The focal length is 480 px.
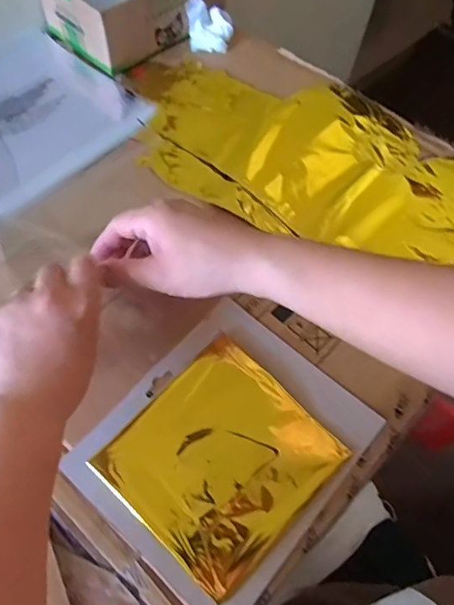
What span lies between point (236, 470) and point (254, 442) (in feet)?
0.08

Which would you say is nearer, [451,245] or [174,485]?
[174,485]

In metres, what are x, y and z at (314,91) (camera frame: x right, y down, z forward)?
(0.095, -0.231, 0.547)

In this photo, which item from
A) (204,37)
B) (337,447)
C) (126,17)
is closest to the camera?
(337,447)

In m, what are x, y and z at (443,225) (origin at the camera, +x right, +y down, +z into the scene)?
(0.206, -0.073, 0.475)

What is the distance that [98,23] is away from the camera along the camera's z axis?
512mm

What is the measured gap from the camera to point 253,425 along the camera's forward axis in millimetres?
359

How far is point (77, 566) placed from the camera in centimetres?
31.3

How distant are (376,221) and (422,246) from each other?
4.9 centimetres

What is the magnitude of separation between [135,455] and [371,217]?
31.4 centimetres

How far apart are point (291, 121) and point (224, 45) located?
0.14m

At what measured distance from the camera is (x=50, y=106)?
526 mm

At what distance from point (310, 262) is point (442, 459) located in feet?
1.45

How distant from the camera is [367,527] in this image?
1.840 feet

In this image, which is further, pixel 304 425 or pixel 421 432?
pixel 421 432

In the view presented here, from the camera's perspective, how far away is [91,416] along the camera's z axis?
14.32 inches

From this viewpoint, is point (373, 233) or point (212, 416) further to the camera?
point (373, 233)

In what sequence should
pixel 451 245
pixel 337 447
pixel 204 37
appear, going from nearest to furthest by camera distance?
pixel 337 447
pixel 451 245
pixel 204 37

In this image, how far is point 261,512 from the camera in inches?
13.24

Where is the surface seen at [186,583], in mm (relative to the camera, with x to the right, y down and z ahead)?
(-27, 189, 311)

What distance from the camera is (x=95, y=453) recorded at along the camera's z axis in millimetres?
343

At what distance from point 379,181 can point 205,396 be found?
11.29 inches

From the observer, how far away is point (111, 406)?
37.1 cm
